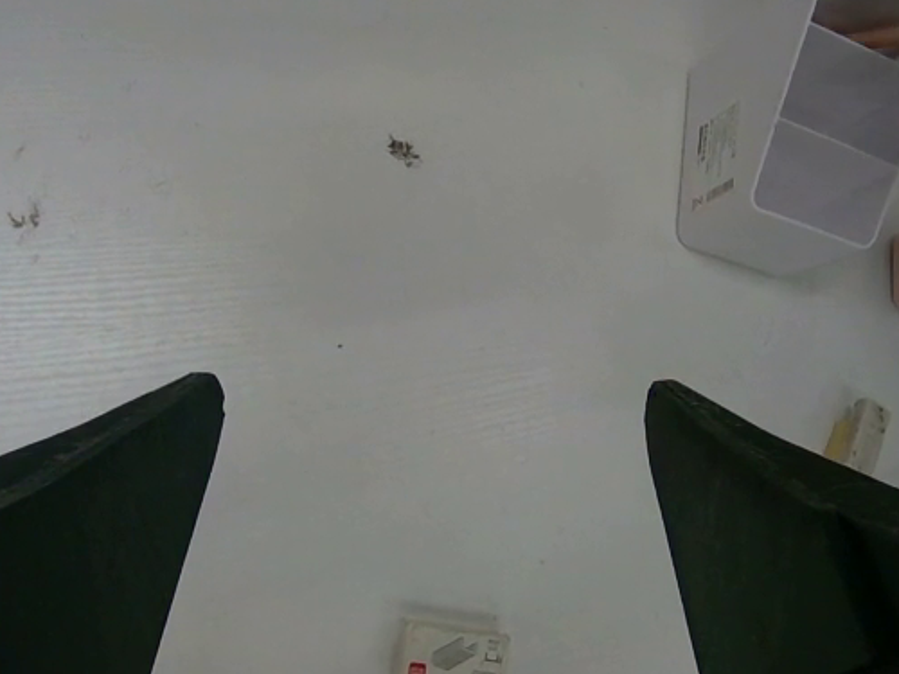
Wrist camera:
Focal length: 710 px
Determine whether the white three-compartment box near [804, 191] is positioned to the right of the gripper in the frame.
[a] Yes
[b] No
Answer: a
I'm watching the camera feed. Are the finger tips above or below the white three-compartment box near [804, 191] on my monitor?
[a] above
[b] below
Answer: b
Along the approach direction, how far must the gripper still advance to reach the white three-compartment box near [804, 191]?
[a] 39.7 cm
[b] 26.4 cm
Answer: b
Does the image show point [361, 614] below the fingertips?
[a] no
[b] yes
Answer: b
